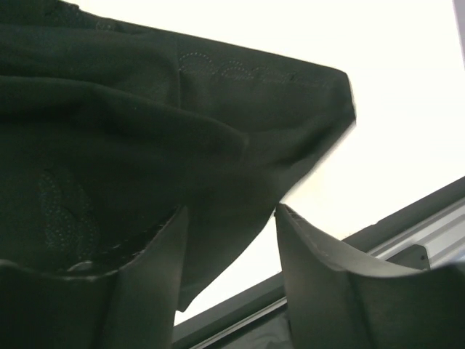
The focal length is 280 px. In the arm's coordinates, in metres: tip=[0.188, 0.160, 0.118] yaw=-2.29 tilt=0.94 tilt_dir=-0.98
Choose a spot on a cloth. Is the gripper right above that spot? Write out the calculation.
Cloth: pixel (129, 121)
Going straight down, the gripper lands at: (196, 201)
Offset right in the picture ≈ -0.051 m
Offset up in the picture ≈ 0.060 m
Picture right, in the arm's axes = (cos(yaw), sin(yaw)) = (cos(-2.29), sin(-2.29)) = (-0.659, -0.752)
Picture up, in the arm's axes = (-sin(yaw), cos(yaw)) = (0.752, -0.659)
Move = offset right × picture right + offset up × picture up = -0.051 × (-0.659, -0.752) + 0.060 × (0.752, -0.659) = (0.079, -0.001) m
Goal = tip + move = (0.188, 0.160) + (0.079, -0.001) = (0.267, 0.159) m
Distance to move = √(0.079² + (-0.001)²) = 0.079 m
Lined up (within 0.02 m)? 0.079 ≥ 0.02, so no
